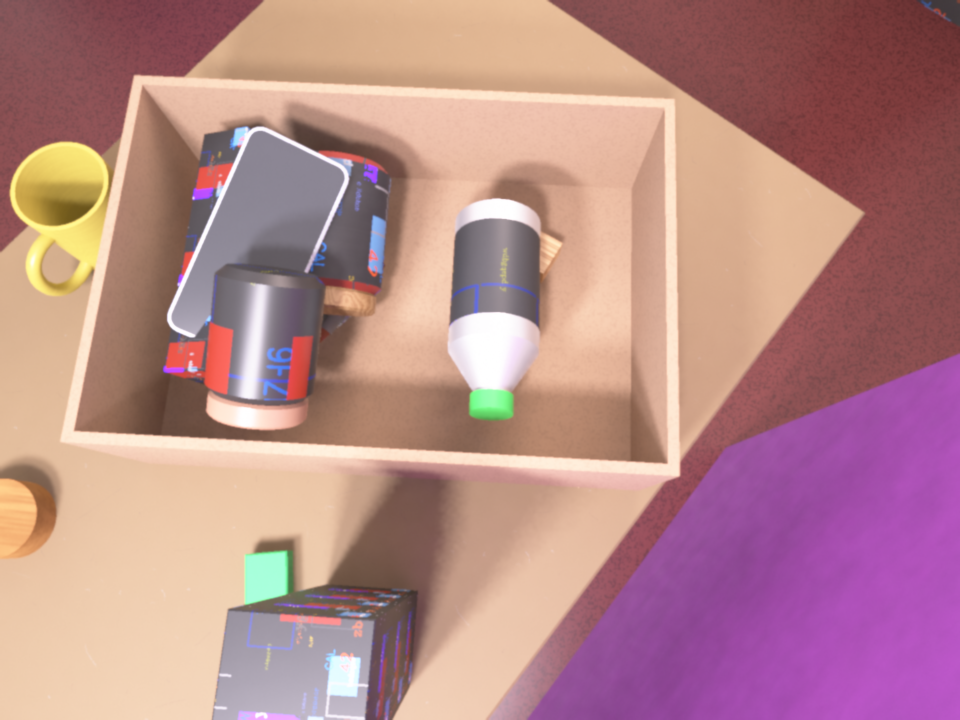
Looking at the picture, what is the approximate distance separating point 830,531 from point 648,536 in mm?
674

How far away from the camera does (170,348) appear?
0.484m

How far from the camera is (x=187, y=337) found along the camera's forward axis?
482mm

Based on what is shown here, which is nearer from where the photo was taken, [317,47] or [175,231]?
[175,231]

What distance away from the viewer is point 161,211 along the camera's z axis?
0.542 meters

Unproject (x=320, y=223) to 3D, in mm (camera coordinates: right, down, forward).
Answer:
(-108, -93, 487)

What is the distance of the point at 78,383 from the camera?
45.0 cm

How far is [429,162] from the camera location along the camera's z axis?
0.586 meters

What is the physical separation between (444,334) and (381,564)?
18.4 cm

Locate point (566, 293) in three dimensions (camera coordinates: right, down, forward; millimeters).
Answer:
(71, -54, 586)

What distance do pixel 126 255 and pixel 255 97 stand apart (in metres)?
0.144

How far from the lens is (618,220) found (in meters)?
0.602

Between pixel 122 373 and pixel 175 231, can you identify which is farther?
pixel 175 231

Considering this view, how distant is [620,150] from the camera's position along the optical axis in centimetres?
55.2

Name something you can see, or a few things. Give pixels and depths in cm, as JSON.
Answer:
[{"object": "box", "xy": [318, 655], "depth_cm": 32.4}, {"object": "mug", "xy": [60, 200], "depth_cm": 56.5}]

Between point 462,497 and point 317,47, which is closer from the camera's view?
point 462,497

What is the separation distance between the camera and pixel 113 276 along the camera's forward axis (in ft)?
1.573

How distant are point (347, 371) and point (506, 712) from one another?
917 millimetres
